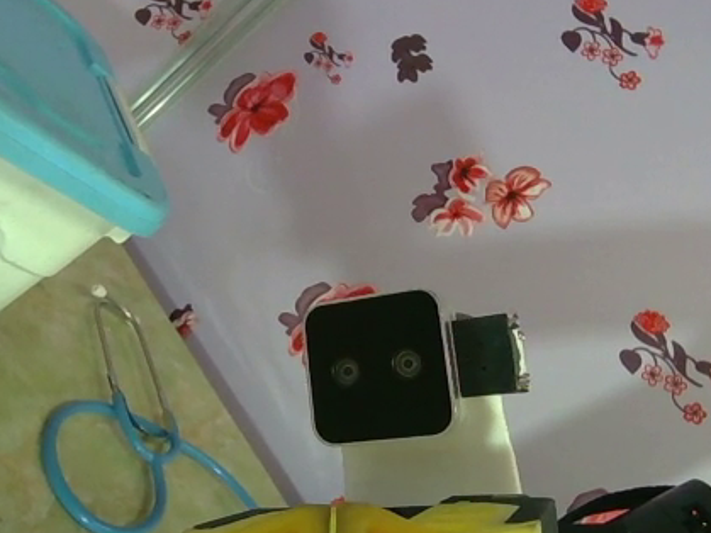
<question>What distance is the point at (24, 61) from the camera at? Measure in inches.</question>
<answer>About 14 inches.</answer>
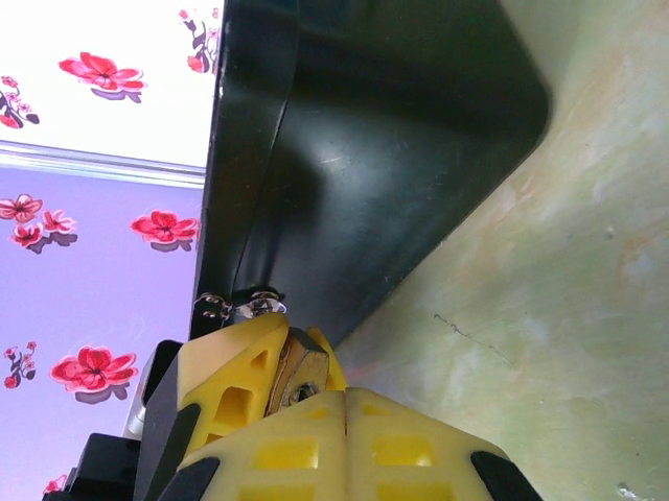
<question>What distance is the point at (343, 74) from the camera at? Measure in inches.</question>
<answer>About 3 inches.</answer>
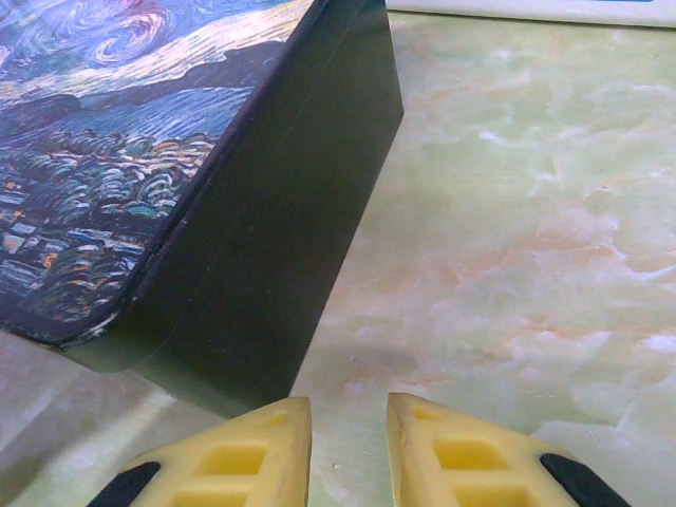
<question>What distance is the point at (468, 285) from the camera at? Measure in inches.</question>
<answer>About 6 inches.</answer>
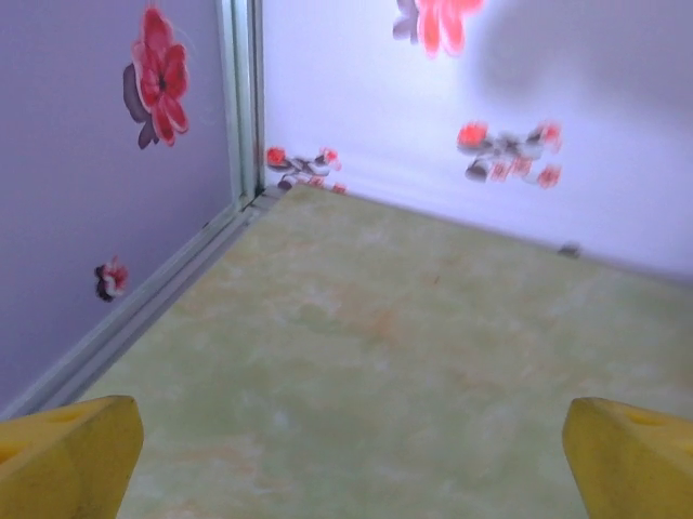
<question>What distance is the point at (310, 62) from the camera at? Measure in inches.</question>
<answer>About 19 inches.</answer>
